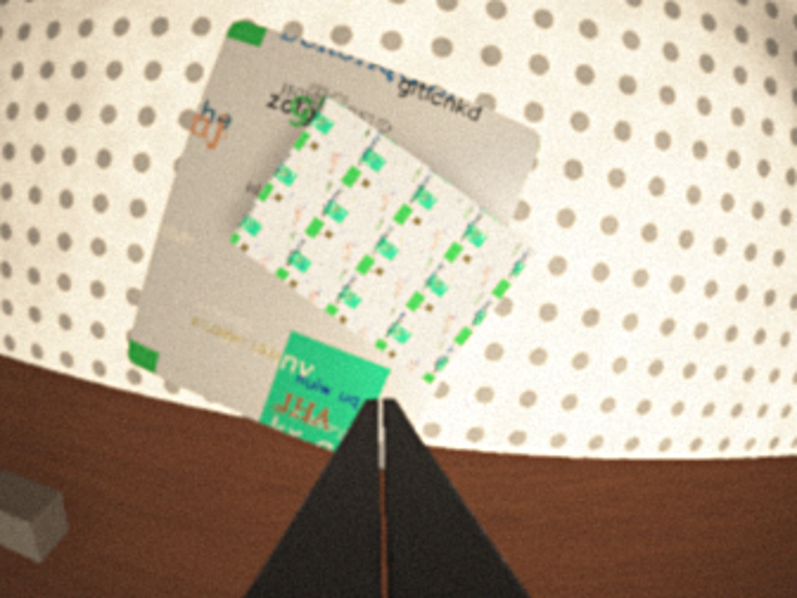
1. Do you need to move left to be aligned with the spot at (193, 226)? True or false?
True.
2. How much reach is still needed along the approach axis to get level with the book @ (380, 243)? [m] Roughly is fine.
0.28 m.
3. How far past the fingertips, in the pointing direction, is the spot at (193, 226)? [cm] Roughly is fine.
30 cm.
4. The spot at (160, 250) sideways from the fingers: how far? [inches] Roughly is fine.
8 in to the left.
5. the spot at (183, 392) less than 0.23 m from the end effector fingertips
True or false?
False.
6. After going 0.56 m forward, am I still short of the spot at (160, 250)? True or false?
False.
